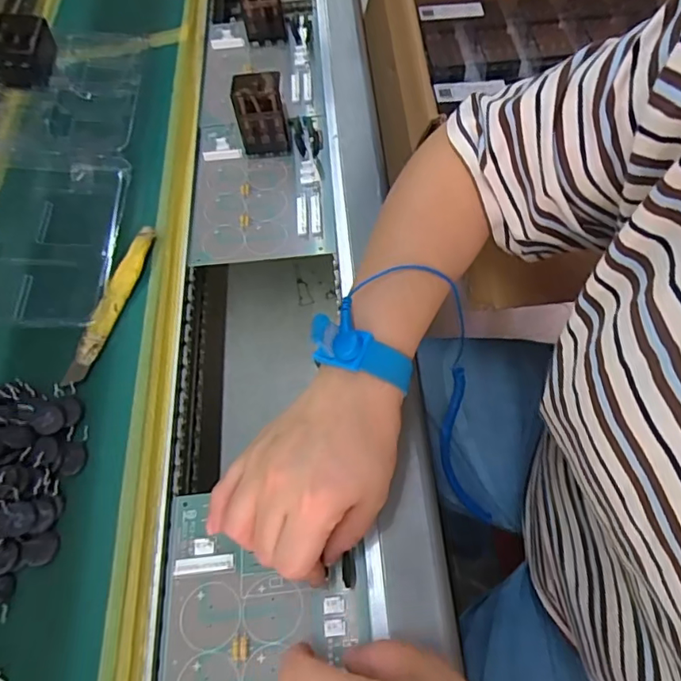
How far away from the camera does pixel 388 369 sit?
0.288 metres

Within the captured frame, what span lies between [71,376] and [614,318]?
0.362m

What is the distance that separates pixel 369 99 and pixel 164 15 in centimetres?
48.3

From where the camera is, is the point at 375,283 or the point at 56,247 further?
the point at 56,247

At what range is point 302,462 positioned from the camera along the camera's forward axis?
26.3cm

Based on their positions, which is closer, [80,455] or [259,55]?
[80,455]

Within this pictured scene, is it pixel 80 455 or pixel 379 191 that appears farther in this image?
pixel 379 191

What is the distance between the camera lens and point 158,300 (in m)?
0.409

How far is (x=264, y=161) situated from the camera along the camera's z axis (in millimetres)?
480

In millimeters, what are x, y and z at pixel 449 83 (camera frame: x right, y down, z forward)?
(131, -309, 614)

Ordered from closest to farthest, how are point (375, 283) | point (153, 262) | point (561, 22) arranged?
point (375, 283) < point (153, 262) < point (561, 22)

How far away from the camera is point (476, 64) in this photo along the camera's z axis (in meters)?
0.644

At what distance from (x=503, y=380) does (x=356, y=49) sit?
1.214 ft

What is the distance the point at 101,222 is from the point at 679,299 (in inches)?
16.89

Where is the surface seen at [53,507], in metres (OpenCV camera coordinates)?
(-0.182, 0.106, 0.344)

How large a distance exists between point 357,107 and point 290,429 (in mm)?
345

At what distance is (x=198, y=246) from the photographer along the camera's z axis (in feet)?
1.482

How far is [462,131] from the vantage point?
1.101 ft

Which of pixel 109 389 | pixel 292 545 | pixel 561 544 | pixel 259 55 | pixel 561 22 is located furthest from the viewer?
pixel 561 22

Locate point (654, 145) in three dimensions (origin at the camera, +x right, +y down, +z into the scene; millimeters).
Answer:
(146, -91, 234)

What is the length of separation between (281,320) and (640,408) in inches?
13.90

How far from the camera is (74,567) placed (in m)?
0.332

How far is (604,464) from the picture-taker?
0.253 meters
